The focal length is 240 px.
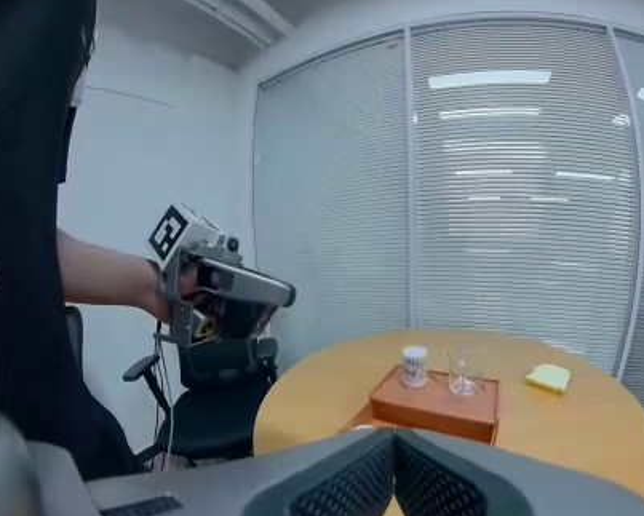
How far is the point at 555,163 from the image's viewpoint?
75.1 cm

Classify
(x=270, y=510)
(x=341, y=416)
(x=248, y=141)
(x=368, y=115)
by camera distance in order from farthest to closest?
(x=248, y=141) → (x=368, y=115) → (x=341, y=416) → (x=270, y=510)

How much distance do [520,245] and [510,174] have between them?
1.086ft

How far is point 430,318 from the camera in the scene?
3.567ft

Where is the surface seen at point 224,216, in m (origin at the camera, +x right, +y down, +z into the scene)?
(-0.678, -0.296, 1.758)

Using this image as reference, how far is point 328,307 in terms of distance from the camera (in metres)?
1.447

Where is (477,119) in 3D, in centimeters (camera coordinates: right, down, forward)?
(67.2, -70.9, 95.7)

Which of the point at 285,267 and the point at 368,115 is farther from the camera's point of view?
the point at 285,267

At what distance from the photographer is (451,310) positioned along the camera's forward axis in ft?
3.371

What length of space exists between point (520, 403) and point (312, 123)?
1702 millimetres

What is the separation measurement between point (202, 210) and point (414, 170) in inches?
53.37

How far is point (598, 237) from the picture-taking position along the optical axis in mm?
627

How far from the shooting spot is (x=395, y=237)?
1197mm

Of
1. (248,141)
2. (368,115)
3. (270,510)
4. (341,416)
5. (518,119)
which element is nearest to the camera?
(270,510)

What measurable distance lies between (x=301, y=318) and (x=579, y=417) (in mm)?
1495

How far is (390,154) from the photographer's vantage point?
1.210 metres

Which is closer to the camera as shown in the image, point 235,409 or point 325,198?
point 235,409

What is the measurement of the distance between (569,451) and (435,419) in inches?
10.59

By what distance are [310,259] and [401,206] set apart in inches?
24.53

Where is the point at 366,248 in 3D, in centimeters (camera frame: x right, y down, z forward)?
(23.3, -5.5, 128.9)

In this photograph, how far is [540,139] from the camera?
2.578 feet

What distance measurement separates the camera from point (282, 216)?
162.8 cm

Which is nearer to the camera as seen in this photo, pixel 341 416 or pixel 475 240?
pixel 341 416
